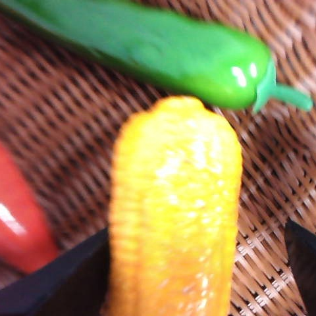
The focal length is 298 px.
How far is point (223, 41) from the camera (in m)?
0.114
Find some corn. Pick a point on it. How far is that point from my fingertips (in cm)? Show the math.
Where the fingertips would meet: at (205, 230), depth ≈ 12.3 cm
Corn: at (175, 211), depth ≈ 9.2 cm
Ahead = object depth − fingertip depth = 9.2 − 12.3 = -3.1 cm
Right of the fingertips ≈ -1.0 cm
Down from the fingertips ≈ -1.3 cm
Distance = √(ahead² + right² + down²) = √((-3.1)² + (-1.0)² + (-1.3)²) = 3.5 cm
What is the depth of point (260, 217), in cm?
14.7
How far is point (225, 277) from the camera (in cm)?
10.1
